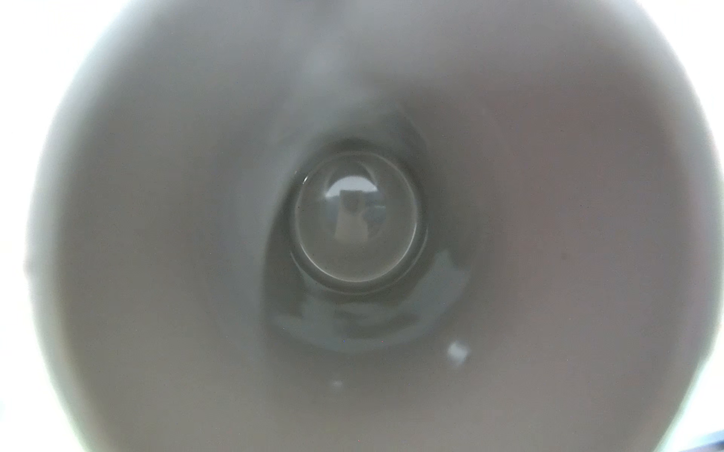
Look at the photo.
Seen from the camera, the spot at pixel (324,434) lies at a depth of 55 millimeters.
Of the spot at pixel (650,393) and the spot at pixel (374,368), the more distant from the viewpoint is the spot at pixel (374,368).
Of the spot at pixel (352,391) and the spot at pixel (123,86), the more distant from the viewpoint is the spot at pixel (352,391).
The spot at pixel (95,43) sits 42 millimeters from the camera.
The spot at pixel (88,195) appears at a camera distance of 42 millimeters.
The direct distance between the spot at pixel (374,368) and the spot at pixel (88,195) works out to 71 millimeters.
